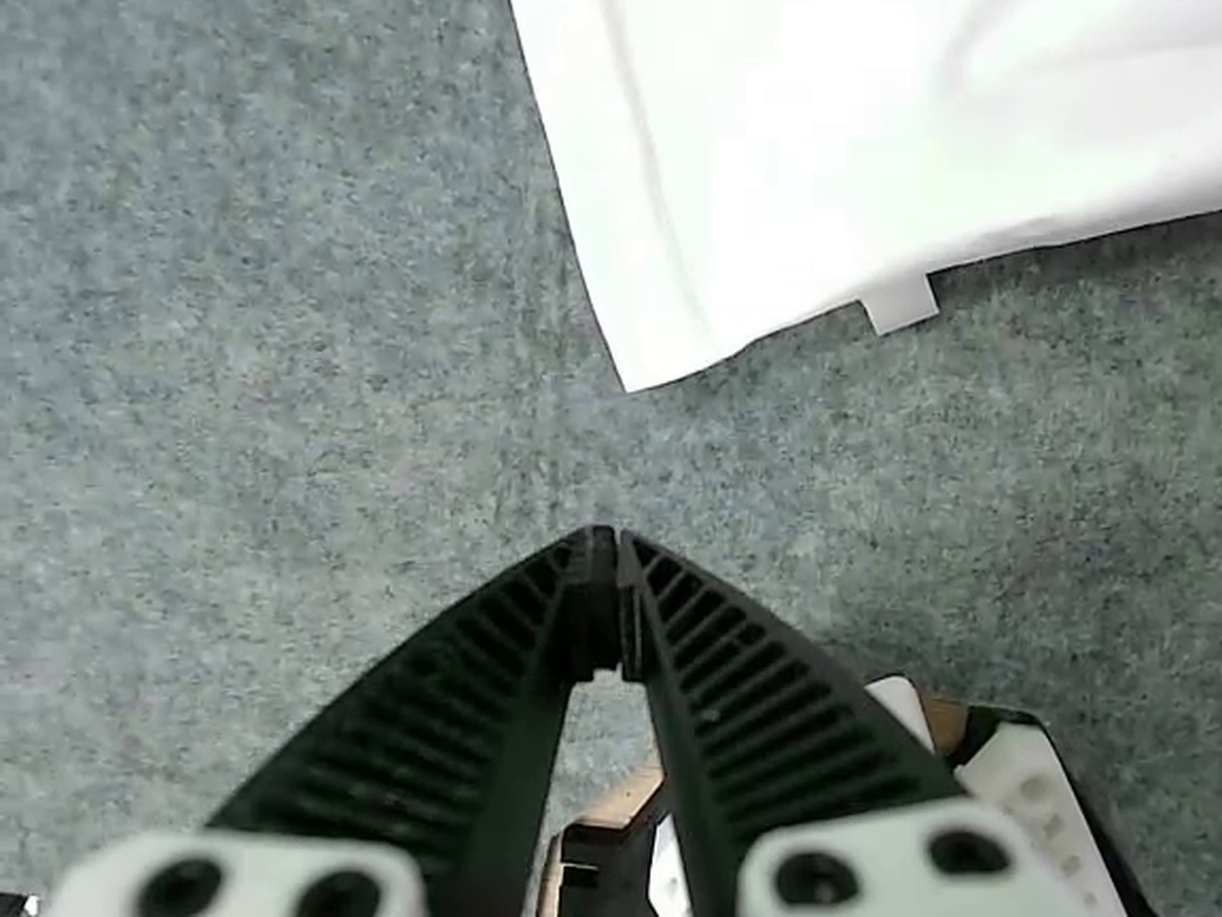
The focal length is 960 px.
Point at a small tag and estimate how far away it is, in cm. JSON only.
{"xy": [901, 306], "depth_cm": 20.6}
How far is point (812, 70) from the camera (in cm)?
19.7
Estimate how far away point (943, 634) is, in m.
0.220
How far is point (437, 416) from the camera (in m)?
0.225
